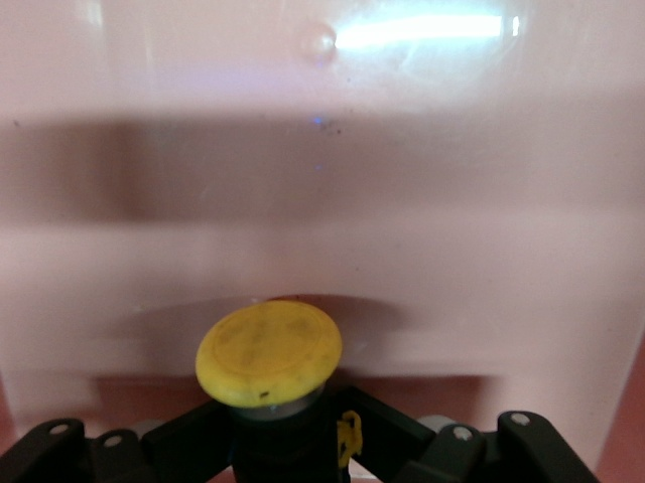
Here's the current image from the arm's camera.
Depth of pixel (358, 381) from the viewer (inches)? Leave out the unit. 5.3
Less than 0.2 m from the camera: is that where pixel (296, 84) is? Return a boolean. true
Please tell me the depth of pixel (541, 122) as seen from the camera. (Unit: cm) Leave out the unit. 10.6
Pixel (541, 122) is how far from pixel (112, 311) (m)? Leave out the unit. 0.144
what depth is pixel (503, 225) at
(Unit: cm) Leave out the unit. 11.6
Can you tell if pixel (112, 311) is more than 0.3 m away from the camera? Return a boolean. false
